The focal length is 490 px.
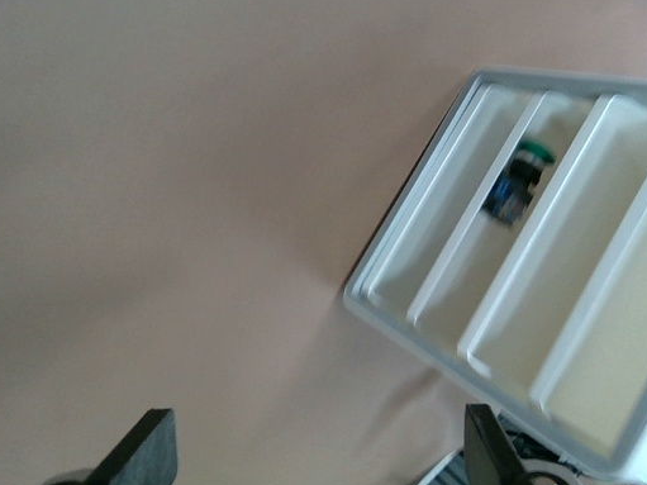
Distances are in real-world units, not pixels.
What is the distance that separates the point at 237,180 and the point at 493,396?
0.27 metres

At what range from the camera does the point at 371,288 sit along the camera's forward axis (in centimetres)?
49.3

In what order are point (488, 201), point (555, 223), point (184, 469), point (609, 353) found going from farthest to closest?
point (184, 469) > point (488, 201) > point (555, 223) > point (609, 353)

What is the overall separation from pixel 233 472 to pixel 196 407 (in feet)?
0.35

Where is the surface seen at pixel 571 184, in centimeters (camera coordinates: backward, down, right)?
(-39.3, -4.8, 20.6)

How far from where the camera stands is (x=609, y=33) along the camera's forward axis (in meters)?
0.62

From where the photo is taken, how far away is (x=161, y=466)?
0.14m

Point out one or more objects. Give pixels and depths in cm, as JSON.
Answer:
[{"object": "shallow white tray", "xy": [476, 207], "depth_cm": 44.6}, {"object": "green-capped button", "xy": [518, 181], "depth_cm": 43.4}]

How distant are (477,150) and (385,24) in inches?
6.06

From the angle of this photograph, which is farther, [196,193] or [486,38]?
[486,38]

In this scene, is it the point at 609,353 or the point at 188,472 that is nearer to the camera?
the point at 609,353

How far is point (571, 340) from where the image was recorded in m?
0.35

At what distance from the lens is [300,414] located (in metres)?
0.55

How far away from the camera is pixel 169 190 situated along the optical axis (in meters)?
0.37

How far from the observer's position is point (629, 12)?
63.3cm

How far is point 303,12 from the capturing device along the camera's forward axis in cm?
38.0

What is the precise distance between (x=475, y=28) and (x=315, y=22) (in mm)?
193

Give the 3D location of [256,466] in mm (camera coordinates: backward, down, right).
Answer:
(-535, 240, -71)
